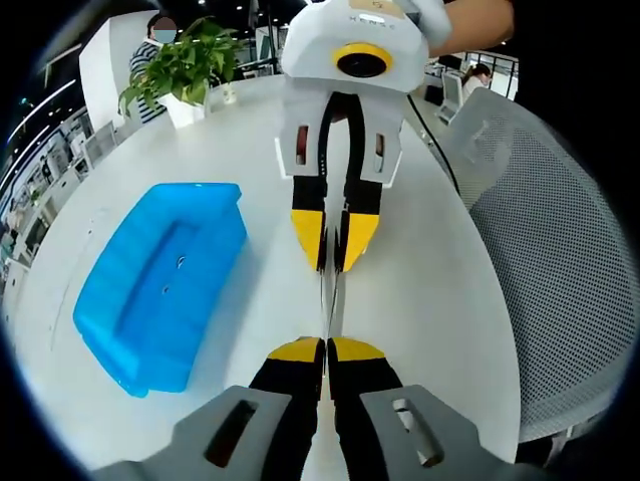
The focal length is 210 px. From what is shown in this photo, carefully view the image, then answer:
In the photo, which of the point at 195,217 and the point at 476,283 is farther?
the point at 195,217

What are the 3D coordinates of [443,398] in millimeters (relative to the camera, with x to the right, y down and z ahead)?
(83, 106, 94)

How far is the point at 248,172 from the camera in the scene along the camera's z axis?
0.865ft

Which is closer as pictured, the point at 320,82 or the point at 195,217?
the point at 320,82

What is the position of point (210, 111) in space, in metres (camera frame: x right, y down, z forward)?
(-0.369, -0.428, 0.541)

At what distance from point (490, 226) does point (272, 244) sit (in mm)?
257

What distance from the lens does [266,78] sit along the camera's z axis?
1.10 metres

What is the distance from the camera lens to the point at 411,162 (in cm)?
27.7

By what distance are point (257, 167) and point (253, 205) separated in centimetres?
8.3

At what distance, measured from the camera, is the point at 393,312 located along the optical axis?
139mm

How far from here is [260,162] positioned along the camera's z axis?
0.918ft

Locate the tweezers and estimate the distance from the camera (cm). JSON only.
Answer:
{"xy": [328, 301], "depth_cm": 14.7}

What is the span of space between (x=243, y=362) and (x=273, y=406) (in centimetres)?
8.6

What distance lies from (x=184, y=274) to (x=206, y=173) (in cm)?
22.3

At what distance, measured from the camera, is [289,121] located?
0.390 feet

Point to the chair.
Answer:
[541, 251]

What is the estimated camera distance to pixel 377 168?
129 millimetres

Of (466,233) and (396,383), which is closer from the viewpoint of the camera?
(396,383)

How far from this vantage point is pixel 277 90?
0.69 metres
